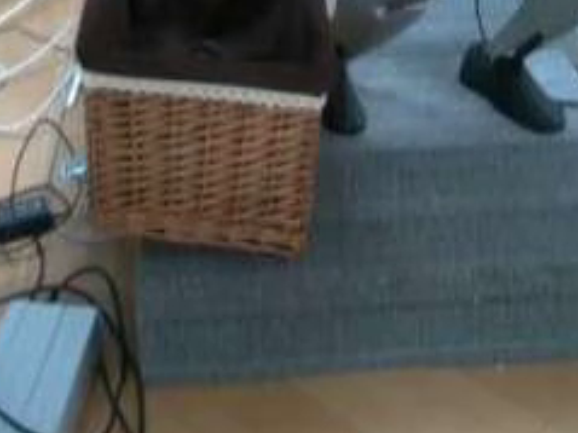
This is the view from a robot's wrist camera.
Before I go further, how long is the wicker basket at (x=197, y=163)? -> Approximately 28.9 centimeters.
